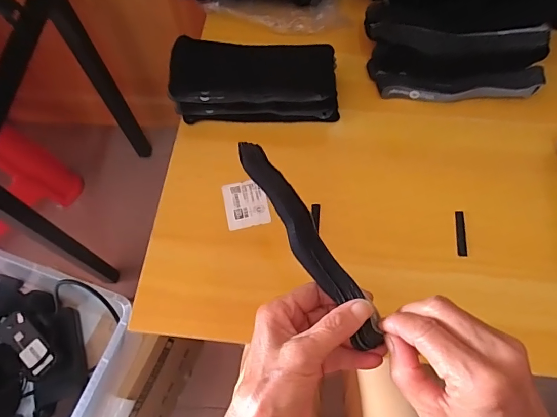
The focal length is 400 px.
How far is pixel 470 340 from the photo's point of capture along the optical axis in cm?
22.2

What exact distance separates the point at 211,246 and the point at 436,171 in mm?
283

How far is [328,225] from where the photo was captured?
0.461 meters

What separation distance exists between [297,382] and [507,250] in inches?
12.46

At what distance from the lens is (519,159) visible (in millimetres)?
492

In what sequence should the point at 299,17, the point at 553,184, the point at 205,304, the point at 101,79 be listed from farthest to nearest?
the point at 101,79 → the point at 299,17 → the point at 553,184 → the point at 205,304

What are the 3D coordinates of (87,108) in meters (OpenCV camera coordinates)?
(-0.510, -0.268, 1.075)

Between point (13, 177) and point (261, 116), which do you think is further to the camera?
point (13, 177)

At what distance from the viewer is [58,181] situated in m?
0.974

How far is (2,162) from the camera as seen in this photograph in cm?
82.6

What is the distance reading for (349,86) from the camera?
0.546 metres

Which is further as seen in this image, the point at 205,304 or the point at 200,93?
the point at 200,93

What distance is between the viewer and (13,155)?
851 millimetres

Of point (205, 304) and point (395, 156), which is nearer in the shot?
point (205, 304)

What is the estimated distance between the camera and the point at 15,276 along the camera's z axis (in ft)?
2.089

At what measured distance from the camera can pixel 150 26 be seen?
0.840 metres

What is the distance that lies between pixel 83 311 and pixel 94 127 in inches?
25.99

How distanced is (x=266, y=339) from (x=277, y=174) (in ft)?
0.460

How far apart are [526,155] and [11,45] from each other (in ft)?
2.386

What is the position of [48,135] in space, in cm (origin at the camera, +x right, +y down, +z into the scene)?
(-59.0, -18.6, 103.2)

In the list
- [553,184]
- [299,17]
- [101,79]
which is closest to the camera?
[553,184]

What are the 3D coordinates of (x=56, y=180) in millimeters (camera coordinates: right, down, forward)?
(-534, -68, 971)

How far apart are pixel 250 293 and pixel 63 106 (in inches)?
33.84
